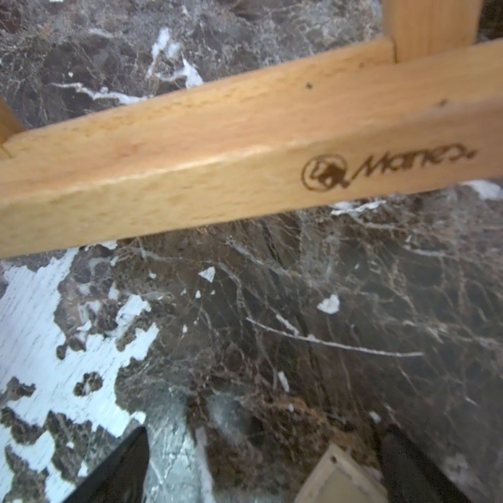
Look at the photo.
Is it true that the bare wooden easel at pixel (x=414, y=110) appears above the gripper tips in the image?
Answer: yes
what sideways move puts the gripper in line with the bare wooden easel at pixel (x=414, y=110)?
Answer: right: 2.6 cm
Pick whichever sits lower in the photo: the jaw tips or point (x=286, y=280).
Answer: the jaw tips
